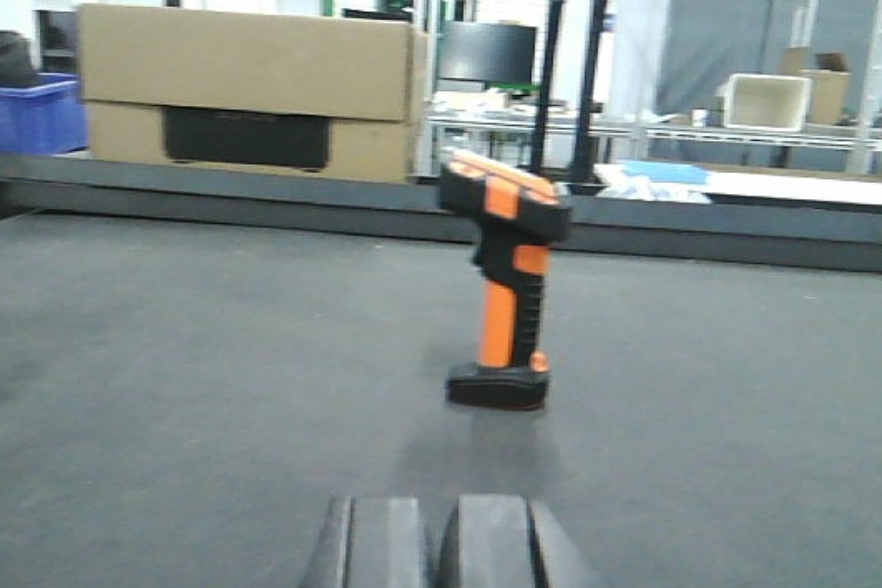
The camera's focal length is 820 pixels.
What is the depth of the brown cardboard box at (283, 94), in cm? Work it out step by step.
Physical size ≈ 48.0 cm
Edges: (82, 82), (420, 103)
Size in pixels = √((420 - 82)² + (103 - 82)²) = 339 px
Distance from the camera = focal length × physical size / size in pixels = 820 × 48.0 / 339 = 116.1 cm
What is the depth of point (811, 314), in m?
0.90
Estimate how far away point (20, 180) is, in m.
1.21
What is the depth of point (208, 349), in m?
0.69
